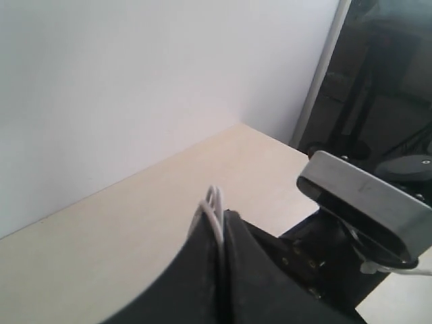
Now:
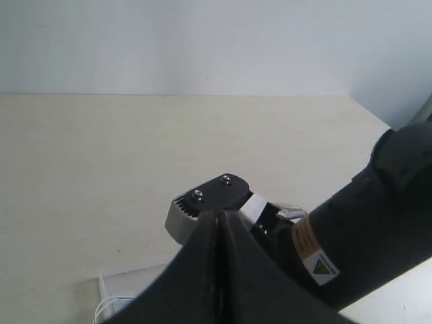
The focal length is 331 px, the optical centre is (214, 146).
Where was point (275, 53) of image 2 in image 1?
[154, 124]
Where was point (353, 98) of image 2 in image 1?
[244, 123]
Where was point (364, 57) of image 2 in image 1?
[240, 88]
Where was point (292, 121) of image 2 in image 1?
[195, 183]
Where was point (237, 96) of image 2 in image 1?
[130, 177]
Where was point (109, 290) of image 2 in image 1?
out of view
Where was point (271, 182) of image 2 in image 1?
hidden
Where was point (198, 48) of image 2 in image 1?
[64, 160]
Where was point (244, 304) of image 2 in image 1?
on the gripper
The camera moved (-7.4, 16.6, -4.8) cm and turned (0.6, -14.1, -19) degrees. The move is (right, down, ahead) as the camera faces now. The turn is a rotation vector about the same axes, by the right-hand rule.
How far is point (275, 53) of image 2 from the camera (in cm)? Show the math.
Same point in image 1: (154, 124)
Lens distortion: small
Corrected for the turn = (154, 124) rotated by (-0.6, 14.1, 19) degrees = (244, 123)
Disparity in y = 123 − 53 = 70 px
Pixels from centre = 123 − 146 = -23 px
Depth = (focal length × move down − pixels from centre × move ahead) / disparity = (331 × 16.6 − (-23) × (-4.8)) / 70 = (5494.6 − 110.4) / 70 = 5384.2 / 70 = 76.9 cm
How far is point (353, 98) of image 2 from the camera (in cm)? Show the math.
Same point in image 1: (244, 123)
Lens distortion: small
Corrected for the turn = (244, 123) rotated by (-0.6, 14.1, 19) degrees = (334, 151)
Disparity in y = 151 − 98 = 53 px
Pixels from centre = 151 − 146 = 5 px
Depth = (focal length × move down − pixels from centre × move ahead) / disparity = (331 × 16.6 − 5 × (-4.8)) / 53 = (5494.6 − (-24)) / 53 = 5518.6 / 53 = 104.1 cm
